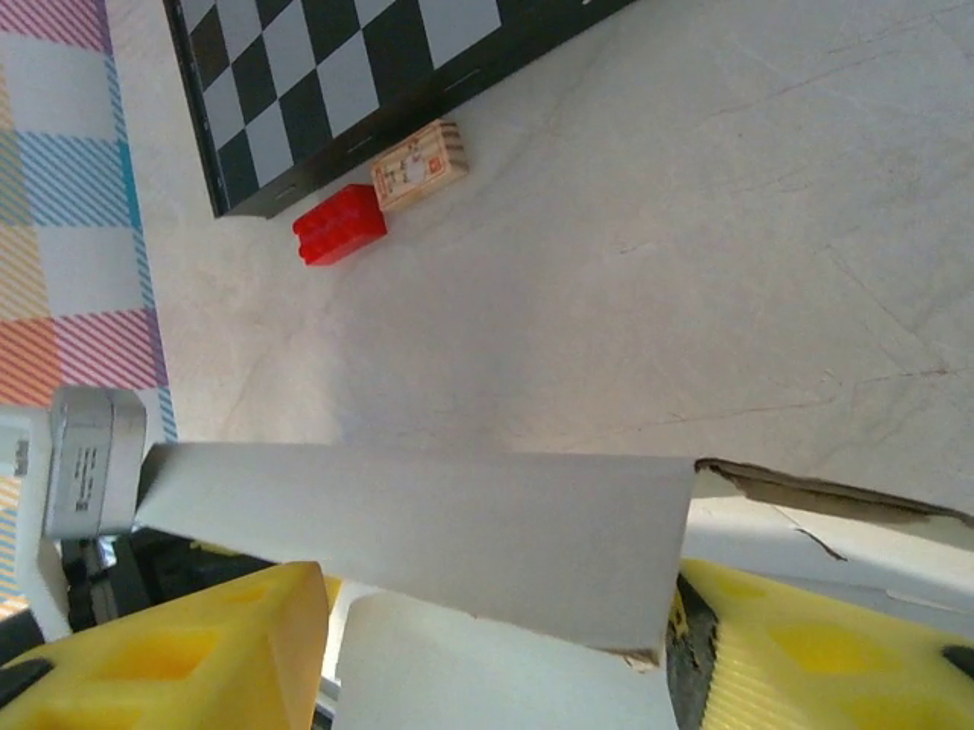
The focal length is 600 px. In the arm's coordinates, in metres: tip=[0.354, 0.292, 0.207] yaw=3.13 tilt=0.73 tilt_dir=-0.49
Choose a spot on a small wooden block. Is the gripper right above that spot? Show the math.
Small wooden block: pixel (420, 165)
Where the gripper would land: (489, 592)
Offset right in the image ≈ -0.180 m
Offset up in the image ≈ 0.111 m
Image right, in the arm's axes = (cos(yaw), sin(yaw)) = (cos(3.13), sin(3.13)) = (-1.000, 0.012)
Image up, in the arm's axes = (-sin(yaw), cos(yaw)) = (-0.012, -1.000)
Move = offset right × image right + offset up × image up = -0.180 × (-1.000, 0.012) + 0.111 × (-0.012, -1.000) = (0.179, -0.113) m
Goal = tip + move = (0.354, 0.292) + (0.179, -0.113) = (0.533, 0.179) m
Length of the move = √(0.179² + (-0.113)²) = 0.212 m
Lined up (within 0.02 m)? 0.212 ≥ 0.02, so no
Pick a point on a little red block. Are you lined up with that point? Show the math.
Little red block: pixel (340, 225)
Where the gripper would land: (489, 592)
Offset right in the image ≈ -0.245 m
Offset up in the image ≈ 0.083 m
Image right, in the arm's axes = (cos(yaw), sin(yaw)) = (cos(3.13), sin(3.13)) = (-1.000, 0.012)
Image up, in the arm's axes = (-sin(yaw), cos(yaw)) = (-0.012, -1.000)
Move = offset right × image right + offset up × image up = -0.245 × (-1.000, 0.012) + 0.083 × (-0.012, -1.000) = (0.244, -0.086) m
Goal = tip + move = (0.354, 0.292) + (0.244, -0.086) = (0.598, 0.206) m
Length of the move = √(0.244² + (-0.086)²) = 0.259 m
Lined up (within 0.02 m)? 0.259 ≥ 0.02, so no
